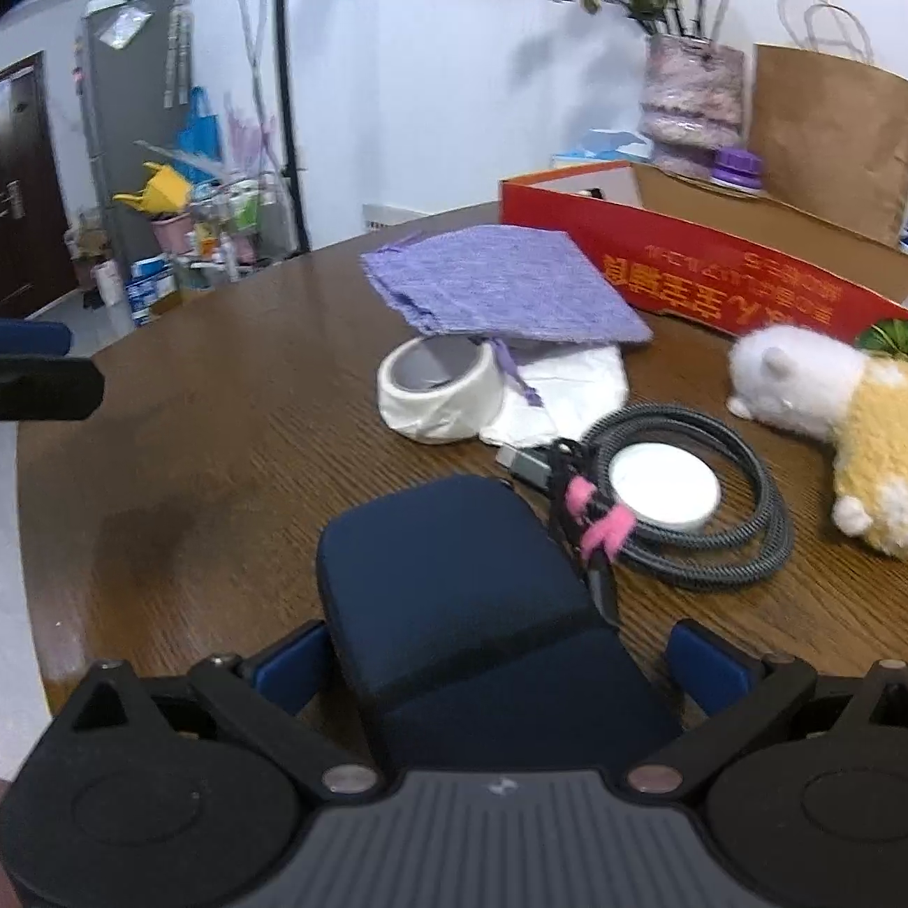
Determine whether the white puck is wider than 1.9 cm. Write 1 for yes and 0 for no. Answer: 1
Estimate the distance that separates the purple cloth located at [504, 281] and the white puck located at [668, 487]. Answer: 14.4 cm
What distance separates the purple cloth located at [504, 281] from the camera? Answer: 25.5 cm
